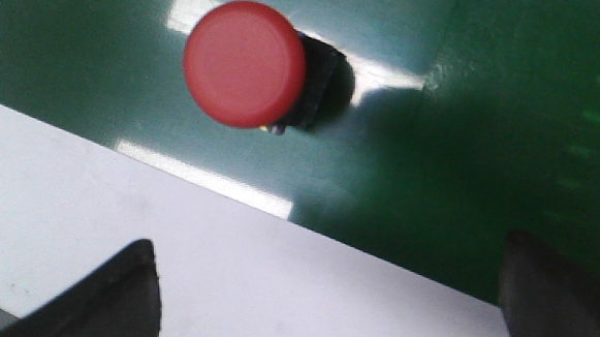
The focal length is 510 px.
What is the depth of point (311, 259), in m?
0.30
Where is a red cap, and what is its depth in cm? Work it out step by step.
Location: (244, 55)
Endpoints: (244, 1), (244, 127)
Span in pixels = 127 − 1 = 126 px
Physical span ≈ 3.7 cm
Depth = focal length × physical span / span in pixels = 510 × 3.7 / 126 = 15.0 cm
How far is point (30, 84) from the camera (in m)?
0.24
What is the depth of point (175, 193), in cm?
31.1
